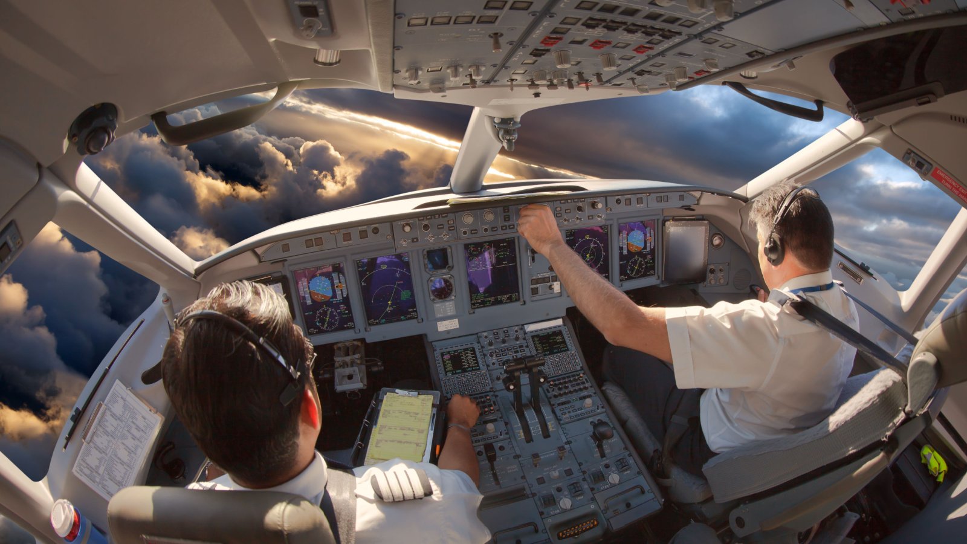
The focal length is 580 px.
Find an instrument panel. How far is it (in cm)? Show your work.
Position in the image: (470, 265)
Edges: (292, 292), (729, 249)
Size in the image = sqrt((729 - 292)**2 + (292 - 249)**2) = 439 px
Physical size ~ 132.5 cm
Depth = focal length * physical size / size in the image = 580 * 132.5 / 439 = 175.1 cm
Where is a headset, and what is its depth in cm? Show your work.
Position in the image: (259, 344)
Edges: (199, 310), (298, 381)
Size in the image = sqrt((298 - 199)**2 + (381 - 310)**2) = 122 px
Physical size ~ 14.3 cm
Depth = focal length * physical size / size in the image = 580 * 14.3 / 122 = 68.0 cm
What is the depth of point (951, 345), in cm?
78.0
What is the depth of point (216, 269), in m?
1.582
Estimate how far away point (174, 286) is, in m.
1.513
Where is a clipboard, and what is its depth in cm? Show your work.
Position in the image: (393, 407)
Edges: (350, 458), (439, 404)
Size in the image = sqrt((439 - 350)**2 + (458 - 404)**2) = 104 px
Physical size ~ 24.5 cm
Depth = focal length * physical size / size in the image = 580 * 24.5 / 104 = 136.6 cm
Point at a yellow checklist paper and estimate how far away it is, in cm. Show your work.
Position in the image: (401, 429)
Edges: (375, 463), (423, 395)
Size in the image = sqrt((423 - 375)**2 + (463 - 395)**2) = 83 px
Physical size ~ 19.4 cm
Depth = focal length * physical size / size in the image = 580 * 19.4 / 83 = 135.6 cm
